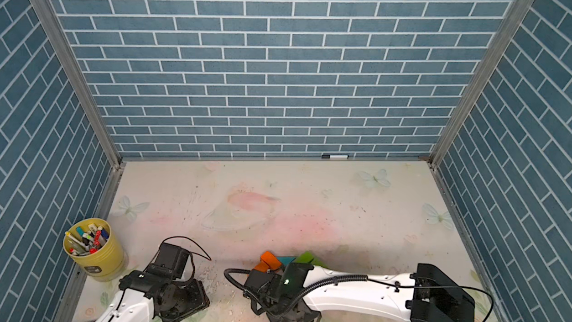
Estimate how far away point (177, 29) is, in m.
0.905
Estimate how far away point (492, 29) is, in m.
0.916
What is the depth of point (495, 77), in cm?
96.9
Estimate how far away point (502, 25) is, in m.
0.893
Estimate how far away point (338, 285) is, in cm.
54.2
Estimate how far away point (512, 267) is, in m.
0.897
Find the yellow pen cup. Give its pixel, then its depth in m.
(91, 244), 0.900 m
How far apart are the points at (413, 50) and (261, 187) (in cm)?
61.4
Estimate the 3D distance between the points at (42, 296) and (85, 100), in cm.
58.5
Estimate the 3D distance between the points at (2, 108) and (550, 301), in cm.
130.5
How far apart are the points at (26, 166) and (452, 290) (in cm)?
92.1
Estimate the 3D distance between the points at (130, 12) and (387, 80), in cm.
75.2
